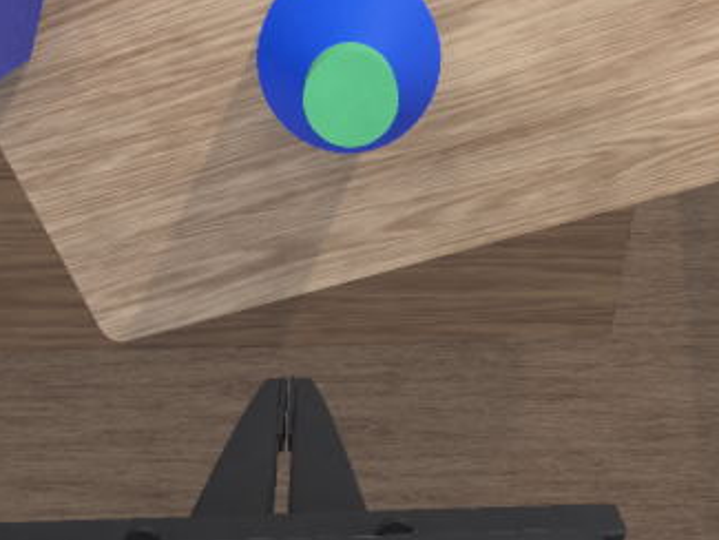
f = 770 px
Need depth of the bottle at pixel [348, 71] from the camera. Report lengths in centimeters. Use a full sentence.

From where the picture was taken, the bottle at pixel [348, 71] is about 24.2 centimeters away.

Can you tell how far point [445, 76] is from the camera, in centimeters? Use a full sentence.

Point [445, 76] appears at a camera distance of 40.9 centimeters.

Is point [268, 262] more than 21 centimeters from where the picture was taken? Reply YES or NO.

YES

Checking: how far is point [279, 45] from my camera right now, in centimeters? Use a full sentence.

Measured from the camera, point [279, 45] is 27.5 centimeters away.

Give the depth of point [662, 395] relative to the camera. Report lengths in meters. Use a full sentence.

The range from the camera to point [662, 395] is 1.558 meters.

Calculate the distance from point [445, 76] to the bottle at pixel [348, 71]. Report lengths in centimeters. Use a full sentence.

Taking depth into account, point [445, 76] and the bottle at pixel [348, 71] are 17.9 centimeters apart.

